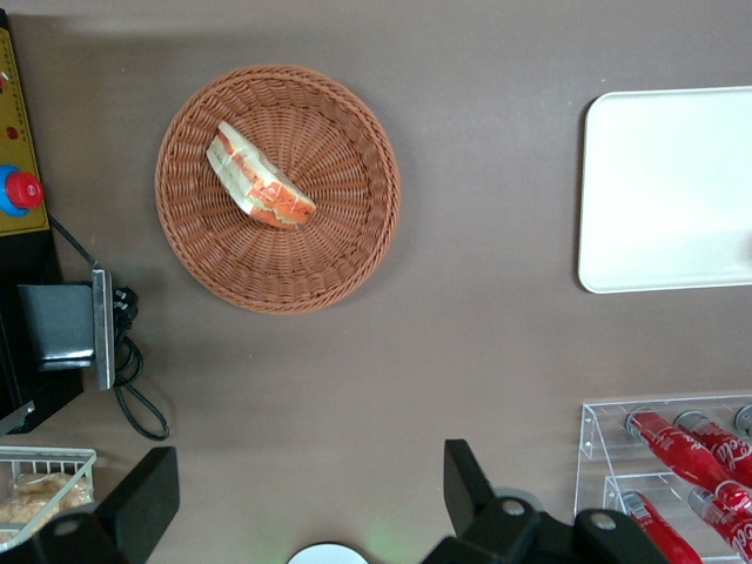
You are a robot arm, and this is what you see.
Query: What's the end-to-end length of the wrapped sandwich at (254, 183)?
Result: Looks like 141 millimeters.
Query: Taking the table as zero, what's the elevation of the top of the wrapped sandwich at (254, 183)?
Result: It reaches 110 millimeters.
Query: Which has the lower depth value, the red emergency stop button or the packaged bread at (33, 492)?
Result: The red emergency stop button, I think.
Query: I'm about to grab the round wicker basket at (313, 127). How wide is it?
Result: Close to 290 millimeters.
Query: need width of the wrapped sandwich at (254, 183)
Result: I'd say 59 millimeters.
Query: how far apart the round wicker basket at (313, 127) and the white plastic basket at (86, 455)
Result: About 573 millimeters apart.
